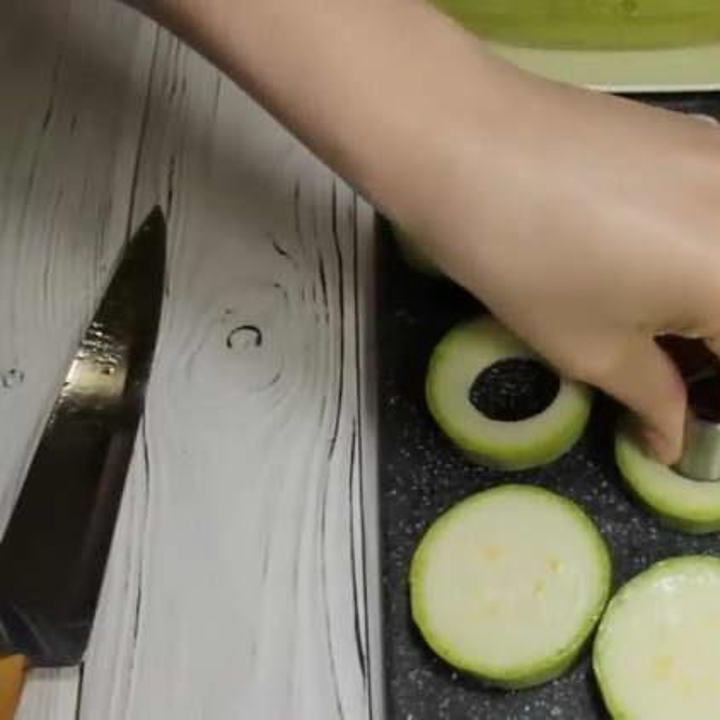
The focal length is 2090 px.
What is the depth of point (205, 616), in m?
0.651
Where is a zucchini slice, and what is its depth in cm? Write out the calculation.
Pixel: (510, 584)
Opposite edges: (444, 659), (577, 507)
Size in pixels = √((577 - 444)² + (659 - 507)²) = 202 px
Real size ≈ 6.2 cm
Distance = focal length · real size / size in pixels = 2090 · 6.2 / 202 = 64.1 cm
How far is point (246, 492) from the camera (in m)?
0.678
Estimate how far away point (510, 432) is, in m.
0.668
